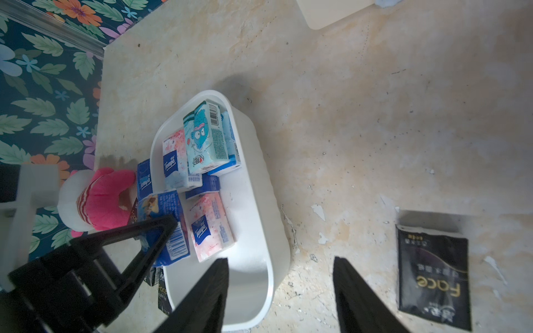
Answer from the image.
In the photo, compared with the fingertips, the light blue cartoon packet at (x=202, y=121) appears higher.
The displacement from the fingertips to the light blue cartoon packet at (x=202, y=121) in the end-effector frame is 3.3 in left, 1.2 in up and 6.1 in forward.
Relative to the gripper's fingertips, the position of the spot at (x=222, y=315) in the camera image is lower.
